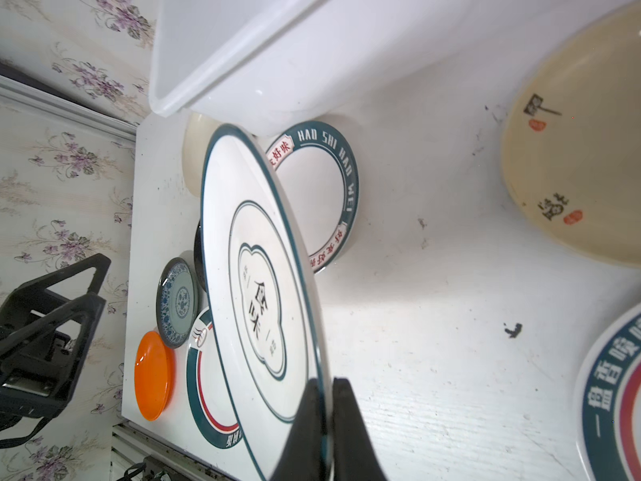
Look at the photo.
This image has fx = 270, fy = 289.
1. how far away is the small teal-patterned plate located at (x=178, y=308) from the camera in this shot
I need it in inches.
Maybe 20.1 in.
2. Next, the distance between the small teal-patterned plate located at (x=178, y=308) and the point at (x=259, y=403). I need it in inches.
Estimated: 16.2 in.
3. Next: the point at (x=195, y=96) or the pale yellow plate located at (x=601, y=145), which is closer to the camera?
The pale yellow plate located at (x=601, y=145) is closest.
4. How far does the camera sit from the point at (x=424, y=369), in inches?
Depth: 9.2 in.
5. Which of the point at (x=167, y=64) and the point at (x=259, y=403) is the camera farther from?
The point at (x=167, y=64) lies farther out.
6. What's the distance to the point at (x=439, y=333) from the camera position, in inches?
Roughly 9.0 in from the viewpoint.
